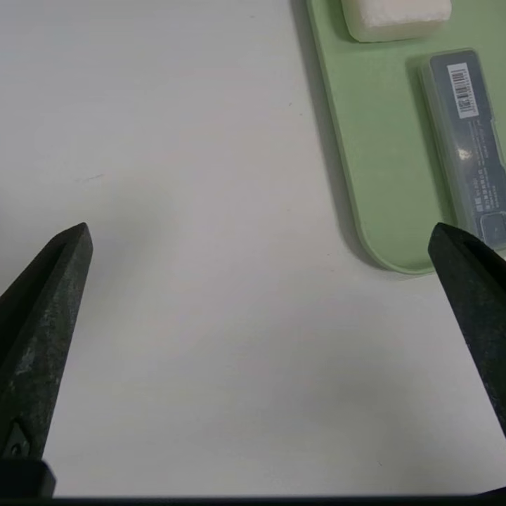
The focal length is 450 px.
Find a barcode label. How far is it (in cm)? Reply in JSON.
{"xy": [466, 102], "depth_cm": 28.1}
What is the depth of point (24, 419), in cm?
7.9
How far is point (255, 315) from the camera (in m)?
0.273
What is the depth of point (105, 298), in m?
0.264
